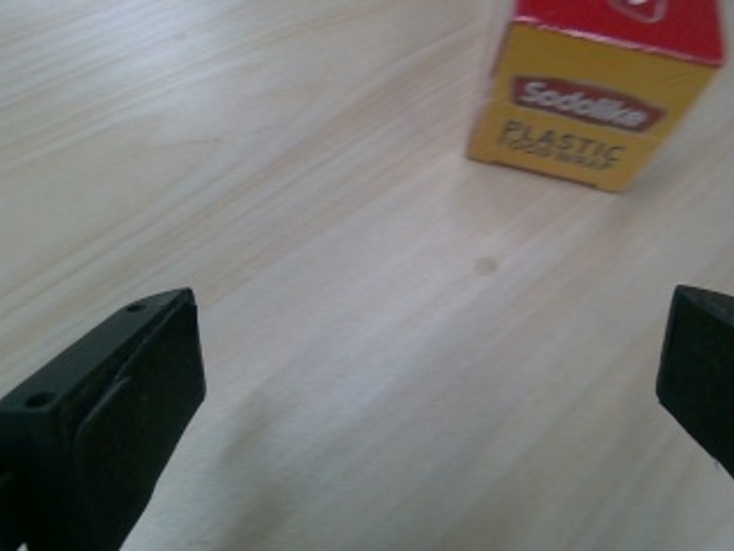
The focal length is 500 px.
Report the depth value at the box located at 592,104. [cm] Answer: 13.1 centimetres.
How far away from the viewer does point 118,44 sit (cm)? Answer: 17.9 centimetres.
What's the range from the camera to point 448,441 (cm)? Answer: 12.3 centimetres.
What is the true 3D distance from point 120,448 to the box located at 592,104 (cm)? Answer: 13.3 centimetres.
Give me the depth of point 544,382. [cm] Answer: 13.1 centimetres.
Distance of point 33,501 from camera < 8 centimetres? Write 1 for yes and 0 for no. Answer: 1
